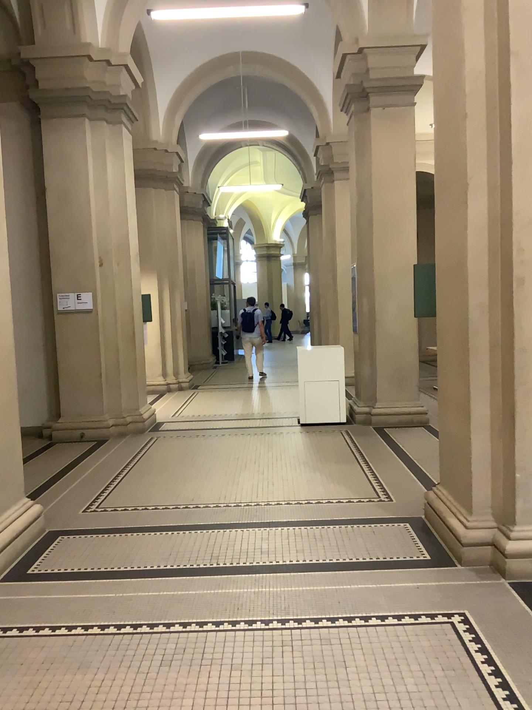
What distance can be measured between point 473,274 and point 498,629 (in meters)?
1.86

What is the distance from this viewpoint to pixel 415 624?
9.12 feet

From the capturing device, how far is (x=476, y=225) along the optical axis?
11.1 feet

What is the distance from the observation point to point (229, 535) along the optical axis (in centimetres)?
399

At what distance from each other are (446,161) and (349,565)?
97.4 inches

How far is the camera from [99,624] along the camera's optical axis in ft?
9.50

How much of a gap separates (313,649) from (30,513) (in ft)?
7.60

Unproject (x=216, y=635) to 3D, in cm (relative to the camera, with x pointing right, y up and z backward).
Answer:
(-23, -134, -276)

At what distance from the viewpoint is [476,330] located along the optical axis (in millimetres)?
3432

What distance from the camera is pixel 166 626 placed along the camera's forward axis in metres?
2.85

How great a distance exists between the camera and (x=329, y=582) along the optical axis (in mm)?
3246

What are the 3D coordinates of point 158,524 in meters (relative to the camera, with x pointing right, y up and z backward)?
(-0.76, -1.27, -4.22)

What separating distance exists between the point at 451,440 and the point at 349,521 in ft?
3.06

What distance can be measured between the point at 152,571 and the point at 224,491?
1488mm

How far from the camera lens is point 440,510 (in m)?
3.80

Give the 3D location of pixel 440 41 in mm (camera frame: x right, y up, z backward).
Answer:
(1034, 1796, -3471)

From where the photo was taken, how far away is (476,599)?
3.00 m
